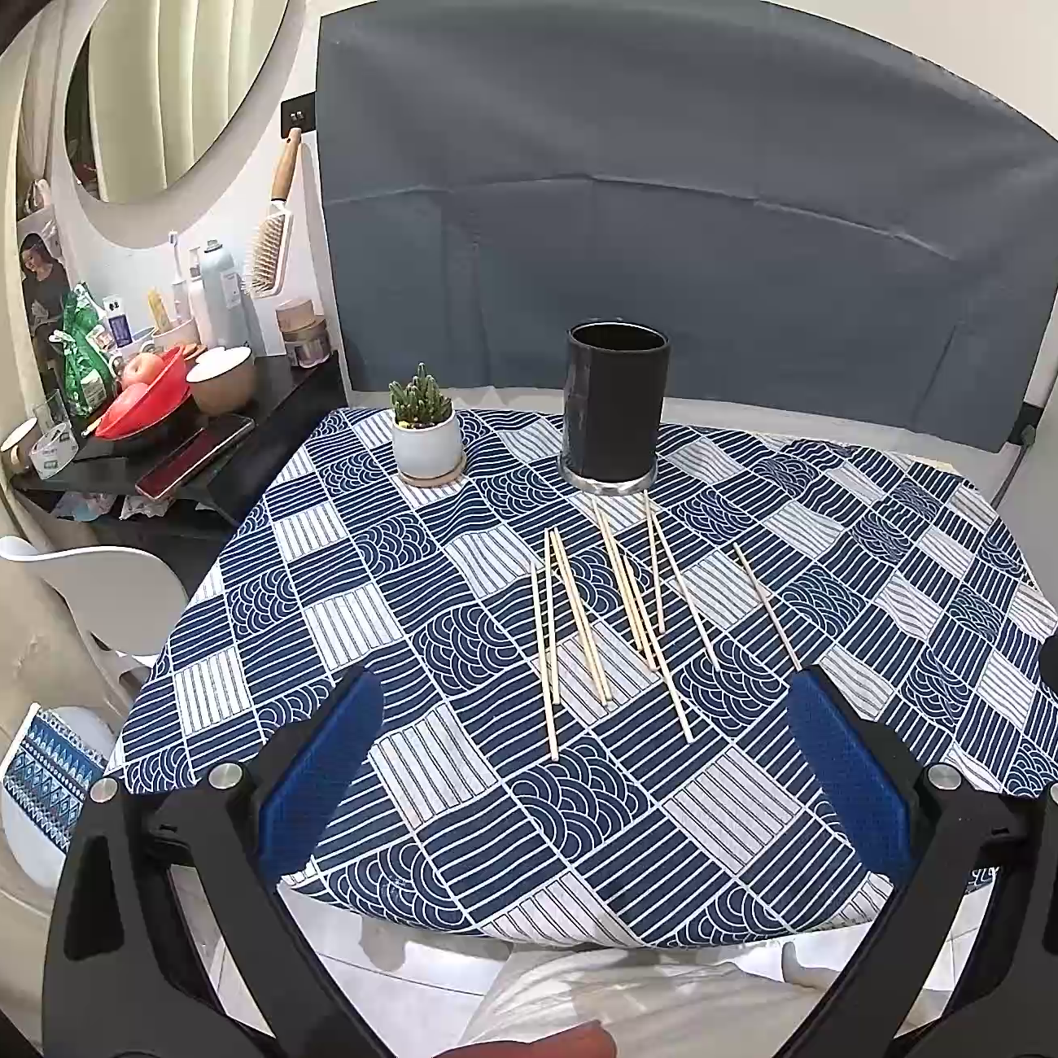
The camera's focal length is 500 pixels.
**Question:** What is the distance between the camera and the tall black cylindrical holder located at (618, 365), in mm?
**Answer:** about 452 millimetres

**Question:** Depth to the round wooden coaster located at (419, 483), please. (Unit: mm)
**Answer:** about 538 millimetres

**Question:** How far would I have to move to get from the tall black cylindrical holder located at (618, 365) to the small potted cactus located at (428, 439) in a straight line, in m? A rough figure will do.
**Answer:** about 0.21 metres

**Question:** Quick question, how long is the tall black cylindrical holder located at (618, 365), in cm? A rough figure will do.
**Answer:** about 19 centimetres

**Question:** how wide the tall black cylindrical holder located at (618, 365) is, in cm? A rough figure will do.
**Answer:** about 10 centimetres

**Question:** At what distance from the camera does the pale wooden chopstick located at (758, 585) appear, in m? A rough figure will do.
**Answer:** about 0.45 metres

